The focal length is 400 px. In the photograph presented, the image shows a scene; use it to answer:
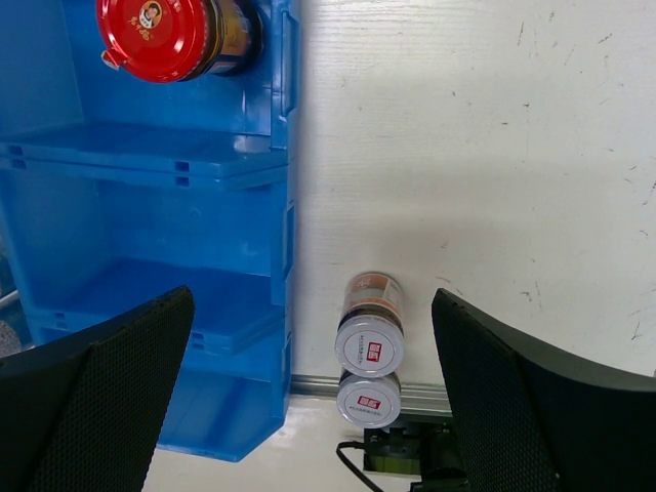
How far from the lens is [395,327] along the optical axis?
350 millimetres

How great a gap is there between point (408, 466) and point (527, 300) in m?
0.28

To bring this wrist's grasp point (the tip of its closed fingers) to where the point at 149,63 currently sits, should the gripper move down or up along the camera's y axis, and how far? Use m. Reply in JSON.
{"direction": "up", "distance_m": 0.130}

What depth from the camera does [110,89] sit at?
0.39 metres

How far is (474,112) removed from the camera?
0.35 m

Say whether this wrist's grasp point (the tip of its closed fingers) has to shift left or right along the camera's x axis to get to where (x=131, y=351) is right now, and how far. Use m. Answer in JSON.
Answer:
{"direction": "left", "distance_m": 0.045}

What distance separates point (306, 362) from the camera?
1.618ft

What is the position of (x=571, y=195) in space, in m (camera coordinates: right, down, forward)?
(0.225, -0.053, 0.368)

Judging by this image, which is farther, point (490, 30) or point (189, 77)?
point (490, 30)

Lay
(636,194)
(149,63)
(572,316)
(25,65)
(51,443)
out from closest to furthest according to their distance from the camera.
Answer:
(51,443) → (149,63) → (25,65) → (636,194) → (572,316)

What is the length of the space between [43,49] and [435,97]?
13.66 inches

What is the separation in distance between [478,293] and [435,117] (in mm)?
188

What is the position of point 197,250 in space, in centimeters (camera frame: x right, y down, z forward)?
(-14.6, -0.2, 44.7)

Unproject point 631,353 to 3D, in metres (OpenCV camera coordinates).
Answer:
(0.325, 0.108, 0.425)

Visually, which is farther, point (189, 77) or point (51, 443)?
point (189, 77)

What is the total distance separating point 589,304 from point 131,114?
50.1 centimetres

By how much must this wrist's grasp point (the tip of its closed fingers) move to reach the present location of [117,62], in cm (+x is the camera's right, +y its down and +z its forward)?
(-11.9, -13.0, 8.7)

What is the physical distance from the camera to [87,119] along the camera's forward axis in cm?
39.9

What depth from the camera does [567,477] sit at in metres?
0.07

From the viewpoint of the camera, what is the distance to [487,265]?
0.41 m

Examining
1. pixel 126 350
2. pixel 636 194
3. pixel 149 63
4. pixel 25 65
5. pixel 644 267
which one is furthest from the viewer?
pixel 644 267

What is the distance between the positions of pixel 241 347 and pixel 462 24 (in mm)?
335

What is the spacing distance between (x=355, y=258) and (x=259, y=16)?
0.24 metres

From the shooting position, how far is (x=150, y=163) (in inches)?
11.62

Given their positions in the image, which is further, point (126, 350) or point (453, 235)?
point (453, 235)

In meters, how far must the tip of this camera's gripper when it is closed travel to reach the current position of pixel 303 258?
0.29

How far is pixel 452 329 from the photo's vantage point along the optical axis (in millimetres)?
123
